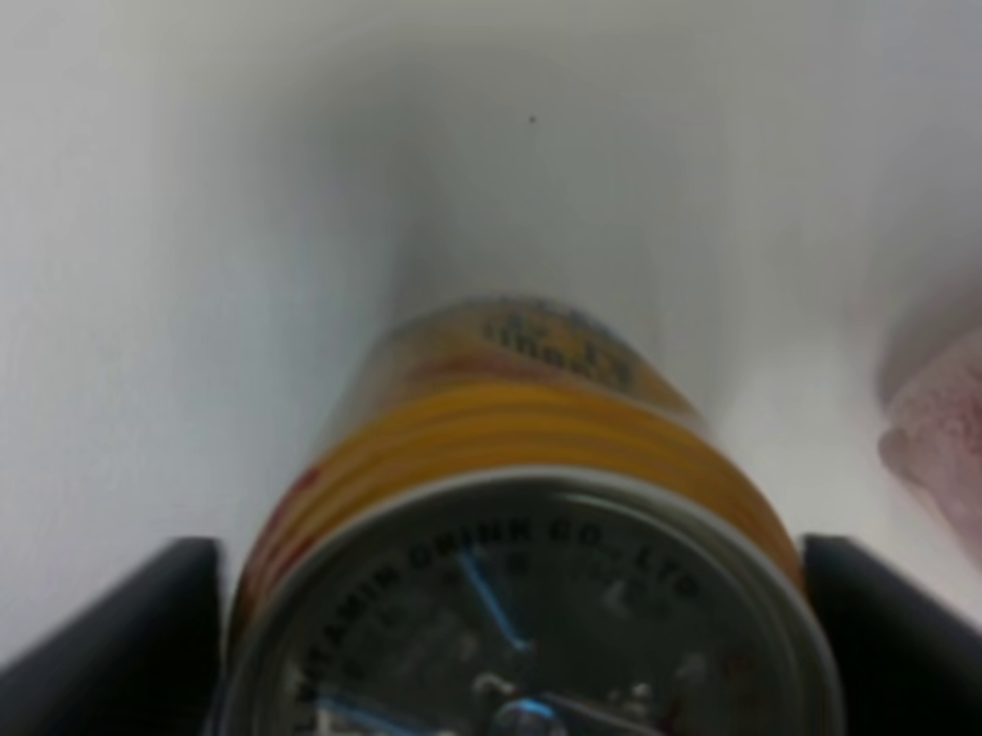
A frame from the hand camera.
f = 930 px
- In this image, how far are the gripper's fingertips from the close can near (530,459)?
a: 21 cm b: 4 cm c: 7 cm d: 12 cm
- b
